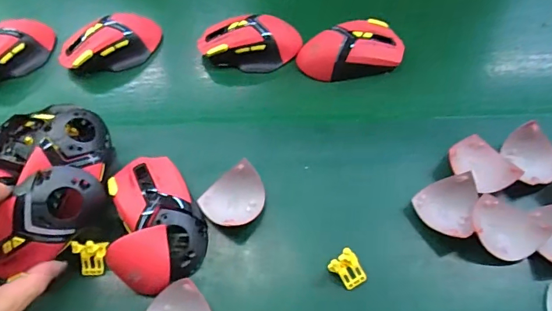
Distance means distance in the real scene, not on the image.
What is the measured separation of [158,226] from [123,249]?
32 mm

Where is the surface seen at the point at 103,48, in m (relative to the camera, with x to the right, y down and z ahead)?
(-0.203, -0.126, 0.509)

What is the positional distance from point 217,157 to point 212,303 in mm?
145

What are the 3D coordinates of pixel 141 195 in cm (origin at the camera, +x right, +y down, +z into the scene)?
(-12.0, 3.6, 38.5)

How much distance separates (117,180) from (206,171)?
3.25 inches

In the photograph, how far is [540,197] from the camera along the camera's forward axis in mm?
423

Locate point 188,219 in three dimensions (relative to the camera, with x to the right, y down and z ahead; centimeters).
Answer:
(-7.7, 5.6, 37.9)

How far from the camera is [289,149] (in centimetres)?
44.6

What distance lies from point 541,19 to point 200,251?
0.533 metres

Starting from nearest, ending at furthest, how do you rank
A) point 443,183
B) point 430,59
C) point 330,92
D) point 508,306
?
point 508,306 < point 443,183 < point 330,92 < point 430,59

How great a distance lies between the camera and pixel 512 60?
1.743 feet

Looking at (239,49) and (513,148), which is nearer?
(513,148)

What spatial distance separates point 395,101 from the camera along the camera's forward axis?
1.602 ft

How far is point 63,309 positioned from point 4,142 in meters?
0.178

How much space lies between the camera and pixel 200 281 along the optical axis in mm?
375

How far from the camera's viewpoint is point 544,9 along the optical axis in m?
0.589

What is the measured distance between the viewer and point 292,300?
1.193 feet

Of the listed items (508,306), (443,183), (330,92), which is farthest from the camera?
(330,92)

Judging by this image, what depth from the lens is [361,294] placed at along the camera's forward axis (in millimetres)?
366

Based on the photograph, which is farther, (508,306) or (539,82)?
(539,82)

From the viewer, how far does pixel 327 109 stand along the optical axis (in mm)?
480

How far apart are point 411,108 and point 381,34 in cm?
9.8

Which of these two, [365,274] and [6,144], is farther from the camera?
[6,144]
